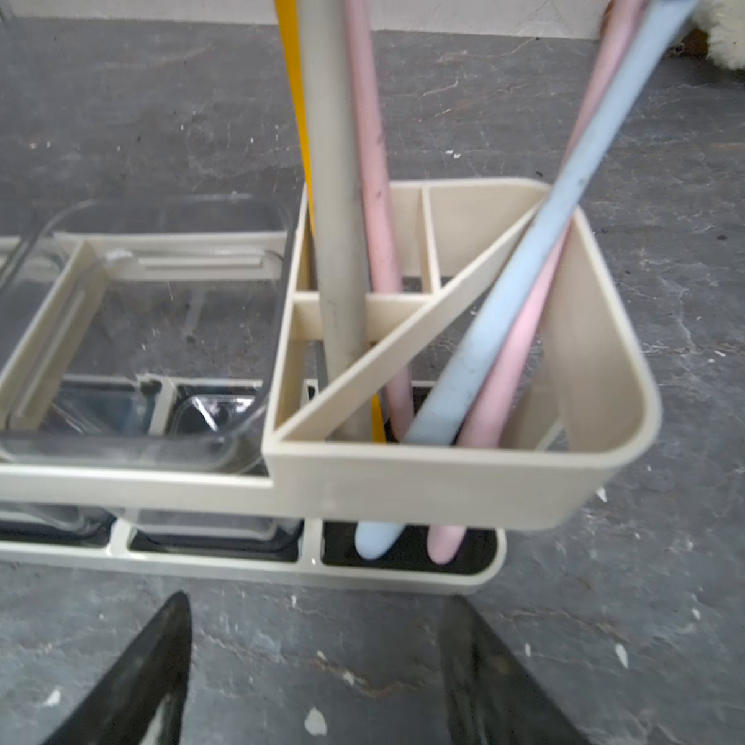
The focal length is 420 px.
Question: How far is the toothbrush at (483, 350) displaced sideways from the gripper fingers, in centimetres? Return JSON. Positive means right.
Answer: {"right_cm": 3.6}

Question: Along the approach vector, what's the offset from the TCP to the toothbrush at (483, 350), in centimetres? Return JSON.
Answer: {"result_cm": 2.5}

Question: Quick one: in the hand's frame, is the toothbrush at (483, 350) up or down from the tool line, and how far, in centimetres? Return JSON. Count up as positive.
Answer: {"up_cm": 5.0}

